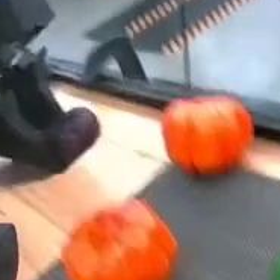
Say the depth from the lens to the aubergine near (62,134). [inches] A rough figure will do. 14 inches
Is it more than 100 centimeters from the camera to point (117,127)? No
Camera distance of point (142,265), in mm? 315 millimeters
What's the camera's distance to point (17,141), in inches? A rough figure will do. 13 inches
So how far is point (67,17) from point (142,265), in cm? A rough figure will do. 416 centimeters
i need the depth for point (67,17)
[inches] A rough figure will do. 168 inches
